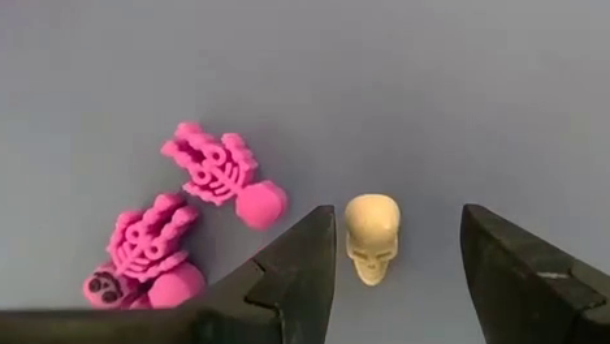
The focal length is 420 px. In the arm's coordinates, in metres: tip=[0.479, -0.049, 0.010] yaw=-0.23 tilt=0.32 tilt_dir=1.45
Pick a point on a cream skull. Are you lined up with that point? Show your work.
Cream skull: pixel (371, 235)
Spot straight below the gripper: (399, 229)
Error right in the picture ≈ -0.007 m
Error up in the picture ≈ -0.002 m
Picture right, in the arm's axes = (cos(yaw), sin(yaw)) = (cos(-0.23), sin(-0.23)) = (0.974, -0.228)
Picture up, in the arm's axes = (-sin(yaw), cos(yaw)) = (0.228, 0.974)
Move = error right · picture right + error up · picture up = -0.007 · (0.974, -0.228) + (-0.002) · (0.228, 0.974) = (-0.007, 0.000) m
New position = tip + move = (0.479, -0.049) + (-0.007, 0.000) = (0.472, -0.049) m
Length of the move = √((-0.007)² + 0.000²) = 0.007 m
Lined up (within 0.02 m)? 0.007 < 0.02, so yes
